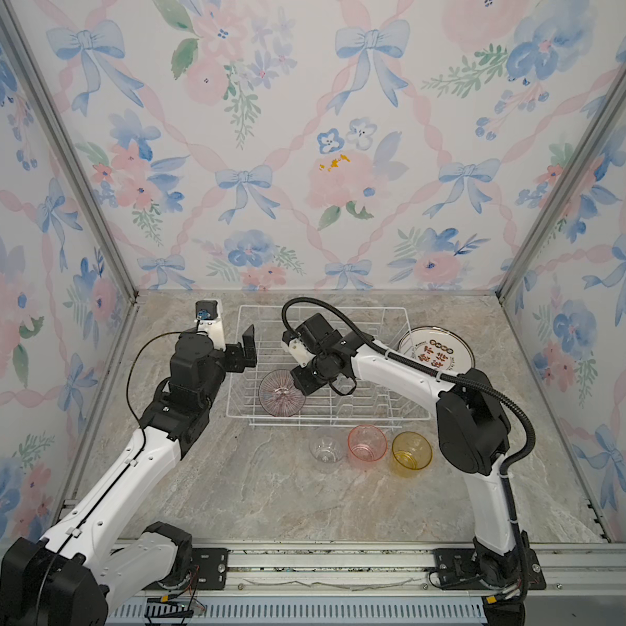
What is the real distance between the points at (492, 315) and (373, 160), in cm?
59.1
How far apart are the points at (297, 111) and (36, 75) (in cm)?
52.9
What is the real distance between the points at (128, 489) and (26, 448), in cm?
46.4
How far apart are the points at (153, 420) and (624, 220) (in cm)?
100.4
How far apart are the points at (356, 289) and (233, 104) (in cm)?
64.0
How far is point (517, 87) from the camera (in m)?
0.82
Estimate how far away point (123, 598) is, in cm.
52.7
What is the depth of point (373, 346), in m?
0.66
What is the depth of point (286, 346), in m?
0.88
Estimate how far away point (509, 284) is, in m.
1.21
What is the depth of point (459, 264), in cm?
118.6
